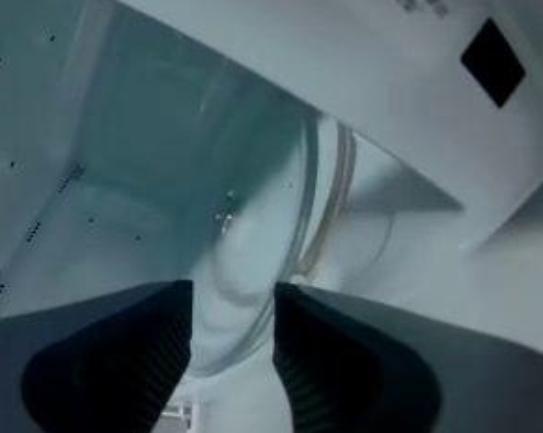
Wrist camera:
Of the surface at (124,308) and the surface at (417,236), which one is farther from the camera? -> the surface at (417,236)
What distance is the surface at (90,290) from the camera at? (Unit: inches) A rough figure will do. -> 10 inches
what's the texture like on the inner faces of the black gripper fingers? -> they're lined with a row of ridges.
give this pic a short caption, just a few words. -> gripper reaching toward a round glass plate
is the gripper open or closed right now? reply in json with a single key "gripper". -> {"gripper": "open"}
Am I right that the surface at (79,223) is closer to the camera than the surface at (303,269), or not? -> no
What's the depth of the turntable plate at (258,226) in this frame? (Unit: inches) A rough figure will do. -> 9 inches
